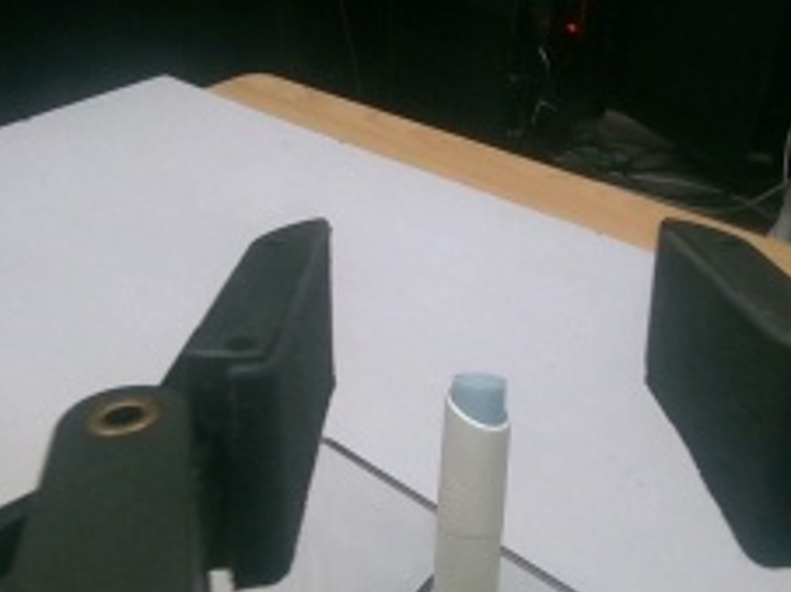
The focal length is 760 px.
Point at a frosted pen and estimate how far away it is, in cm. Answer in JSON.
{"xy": [477, 429], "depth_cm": 12.3}
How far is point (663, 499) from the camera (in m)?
0.28
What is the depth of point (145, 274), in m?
0.40
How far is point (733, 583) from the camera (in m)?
0.25
